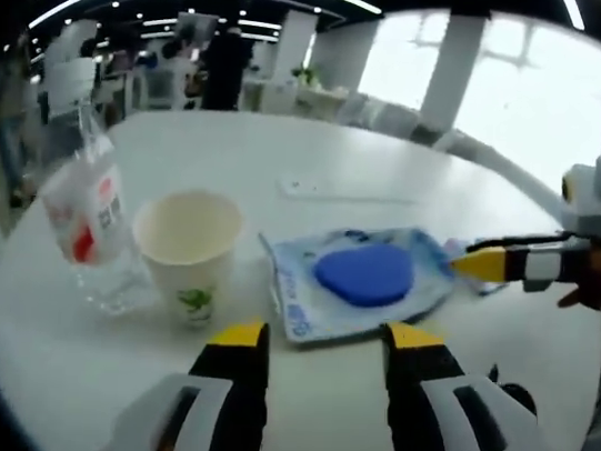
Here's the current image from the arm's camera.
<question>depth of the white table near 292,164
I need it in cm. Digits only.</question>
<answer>43.7</answer>
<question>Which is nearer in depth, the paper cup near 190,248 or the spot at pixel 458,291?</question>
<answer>paper cup near 190,248</answer>
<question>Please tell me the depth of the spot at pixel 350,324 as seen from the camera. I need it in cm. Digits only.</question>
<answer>17.5</answer>
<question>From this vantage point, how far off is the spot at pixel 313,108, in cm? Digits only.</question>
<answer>290.4</answer>
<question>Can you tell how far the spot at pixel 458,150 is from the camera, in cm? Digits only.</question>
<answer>210.2</answer>
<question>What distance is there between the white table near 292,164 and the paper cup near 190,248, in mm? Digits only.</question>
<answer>336</answer>
